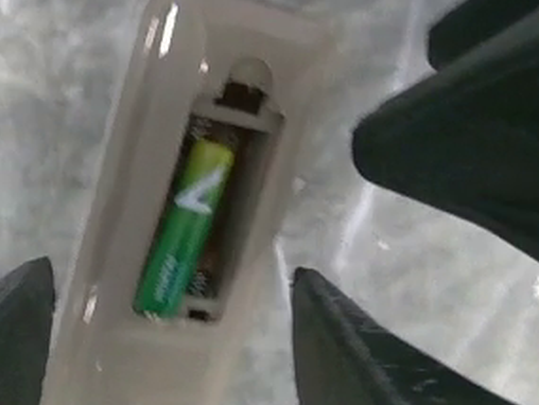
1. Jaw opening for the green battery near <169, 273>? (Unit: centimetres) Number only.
1.1
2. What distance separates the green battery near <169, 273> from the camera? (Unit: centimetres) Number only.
17.3
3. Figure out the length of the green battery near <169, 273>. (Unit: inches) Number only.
1.7
